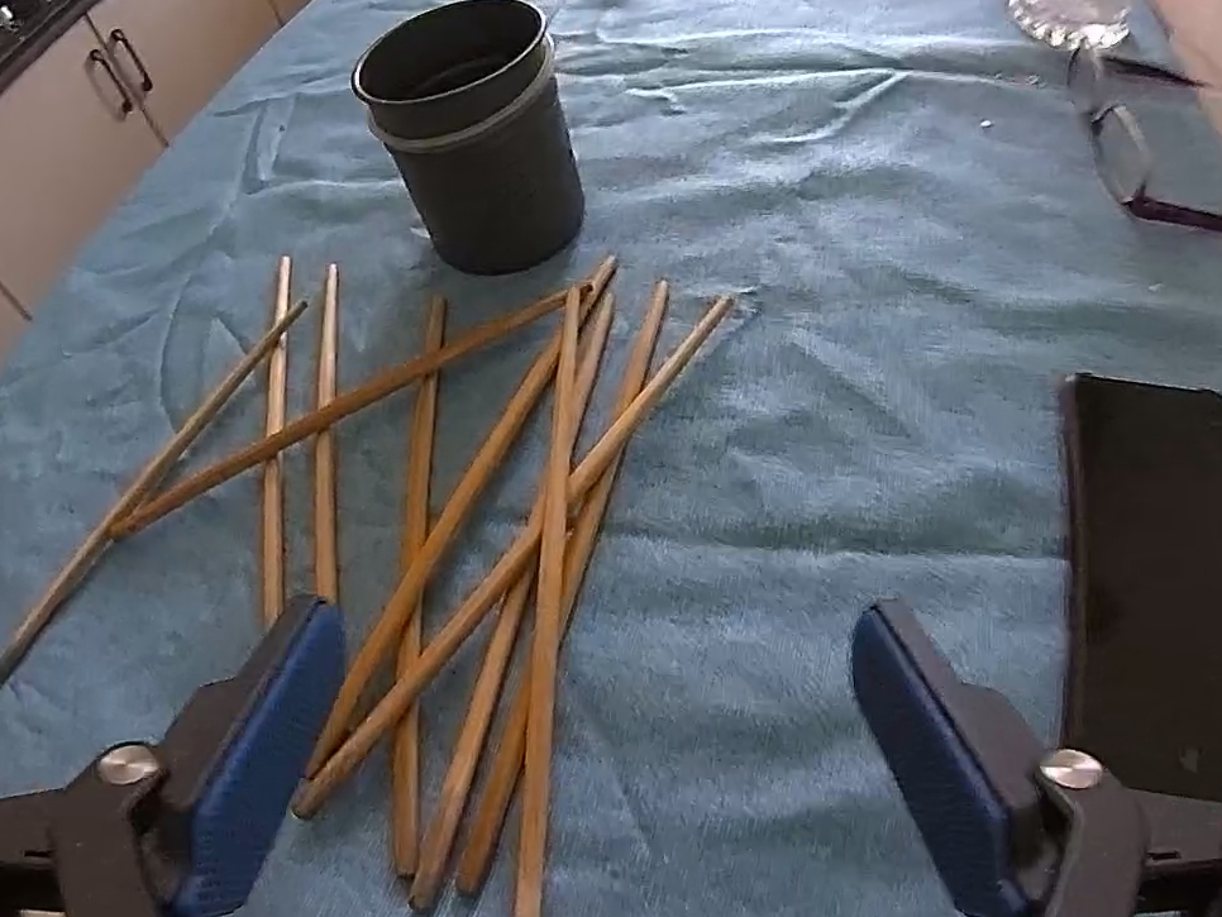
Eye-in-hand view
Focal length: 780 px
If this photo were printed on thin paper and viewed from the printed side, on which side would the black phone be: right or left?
right

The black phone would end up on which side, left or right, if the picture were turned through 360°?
right

